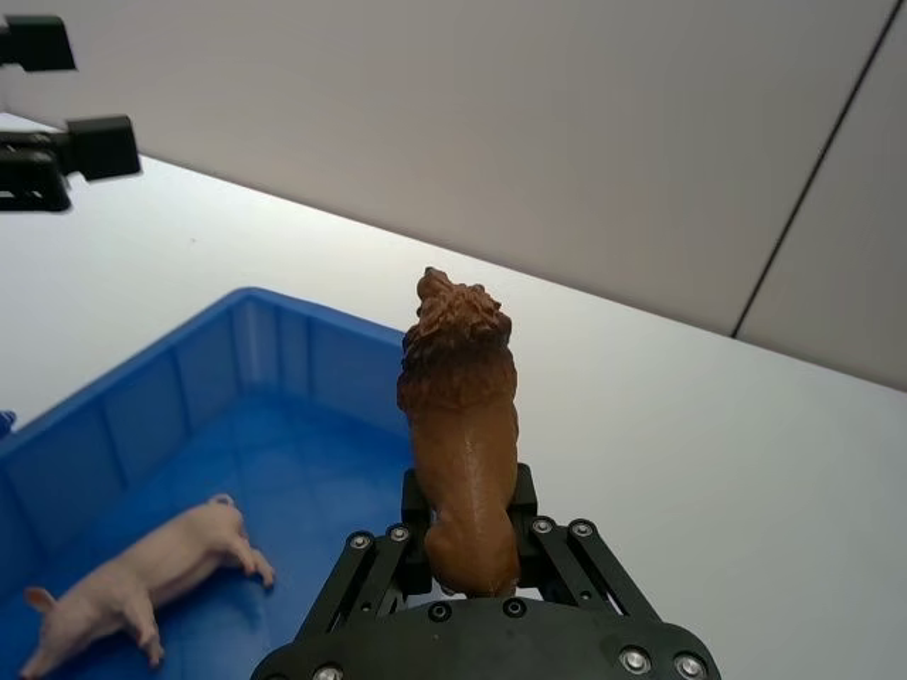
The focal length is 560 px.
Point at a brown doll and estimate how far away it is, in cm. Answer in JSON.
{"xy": [462, 411], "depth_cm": 15.2}
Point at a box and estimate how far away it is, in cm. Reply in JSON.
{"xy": [277, 305], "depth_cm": 33.8}
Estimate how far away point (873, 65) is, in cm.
38.2
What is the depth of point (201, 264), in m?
0.496
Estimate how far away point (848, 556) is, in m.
0.323
